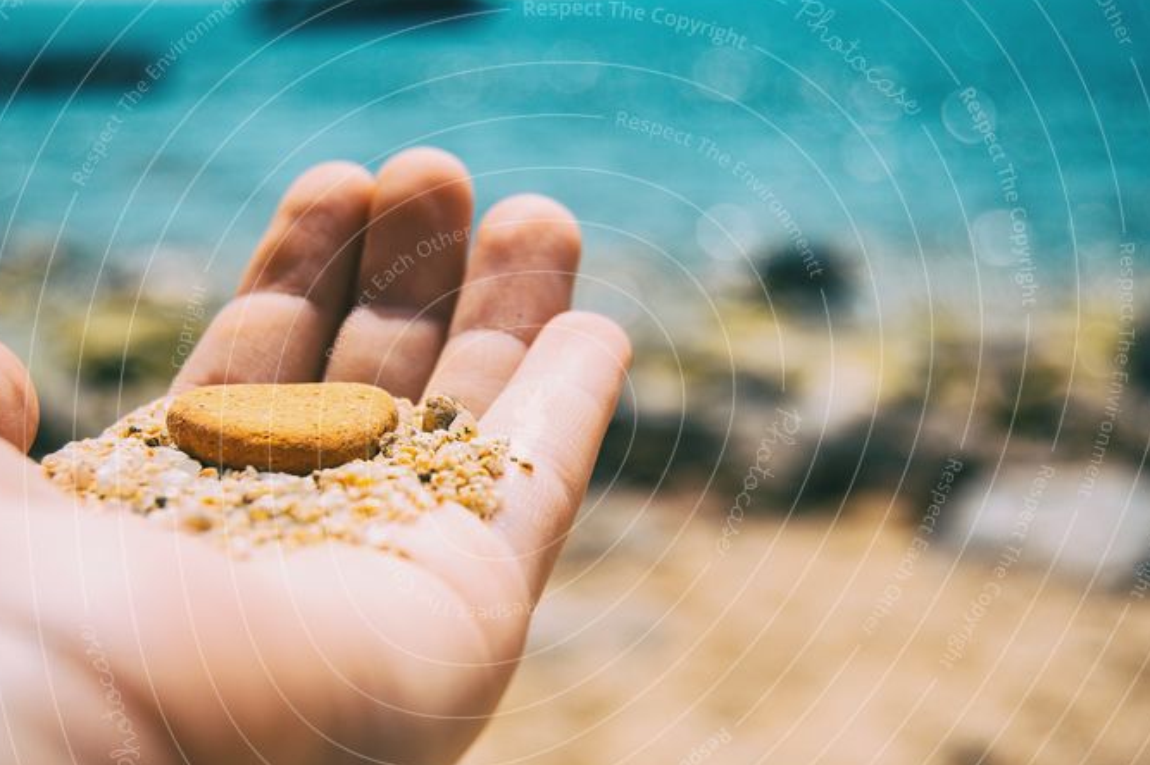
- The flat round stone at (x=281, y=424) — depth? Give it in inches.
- 9.6in
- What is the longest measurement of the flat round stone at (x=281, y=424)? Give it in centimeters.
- 3.5cm
